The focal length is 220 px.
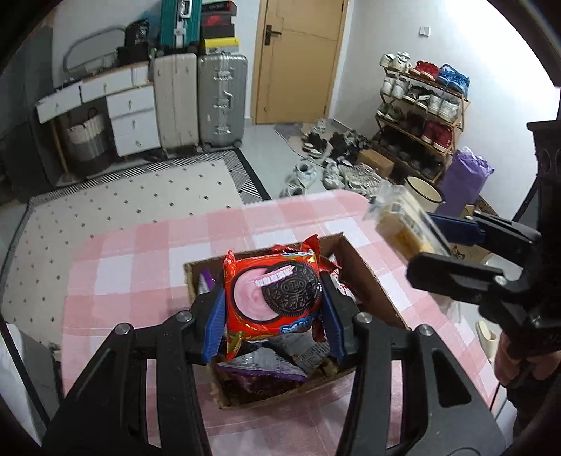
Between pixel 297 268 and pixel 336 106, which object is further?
pixel 336 106

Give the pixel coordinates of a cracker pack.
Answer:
(403, 224)

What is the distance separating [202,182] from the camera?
5.118 feet

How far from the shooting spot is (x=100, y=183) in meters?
1.43

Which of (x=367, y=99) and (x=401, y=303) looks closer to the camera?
(x=401, y=303)

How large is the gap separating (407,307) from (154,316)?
1.596ft

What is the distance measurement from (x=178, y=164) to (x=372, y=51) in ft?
9.12

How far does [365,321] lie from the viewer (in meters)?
0.07

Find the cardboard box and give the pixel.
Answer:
(364, 276)

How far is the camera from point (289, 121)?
9.456 ft

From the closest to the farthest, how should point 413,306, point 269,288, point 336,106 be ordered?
point 269,288
point 413,306
point 336,106

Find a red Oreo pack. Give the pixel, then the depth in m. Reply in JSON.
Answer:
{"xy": [275, 293], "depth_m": 0.101}

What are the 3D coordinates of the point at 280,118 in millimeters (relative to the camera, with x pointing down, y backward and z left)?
(-1421, -2775, -92)

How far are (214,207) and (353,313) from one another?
1379 mm

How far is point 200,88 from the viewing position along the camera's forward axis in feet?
4.72

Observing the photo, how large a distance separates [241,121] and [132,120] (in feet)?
3.21

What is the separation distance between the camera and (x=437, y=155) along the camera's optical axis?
1.45m

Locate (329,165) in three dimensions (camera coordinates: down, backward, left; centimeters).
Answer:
(-50.3, -188.9, -51.1)

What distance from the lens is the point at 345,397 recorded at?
0.23m

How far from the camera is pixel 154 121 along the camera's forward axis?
1460mm
